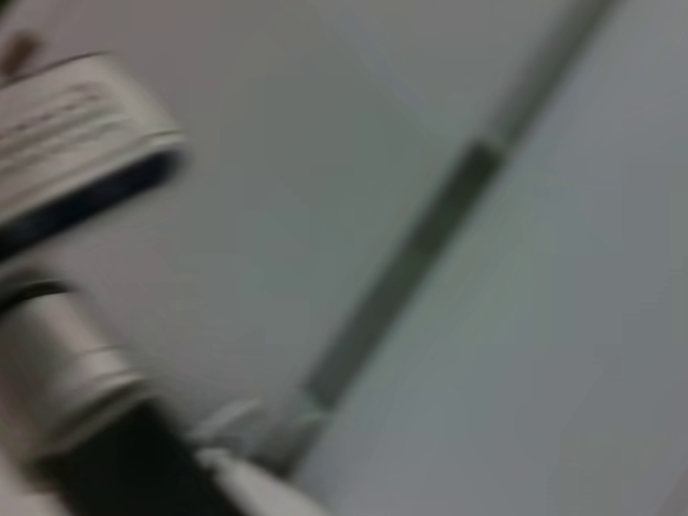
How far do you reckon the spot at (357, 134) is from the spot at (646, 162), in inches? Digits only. 9.3
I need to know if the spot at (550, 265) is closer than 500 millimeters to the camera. nope
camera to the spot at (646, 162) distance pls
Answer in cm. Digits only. 67.9
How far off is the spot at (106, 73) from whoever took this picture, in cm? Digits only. 25.2
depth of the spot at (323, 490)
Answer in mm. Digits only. 729
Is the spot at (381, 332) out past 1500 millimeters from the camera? nope
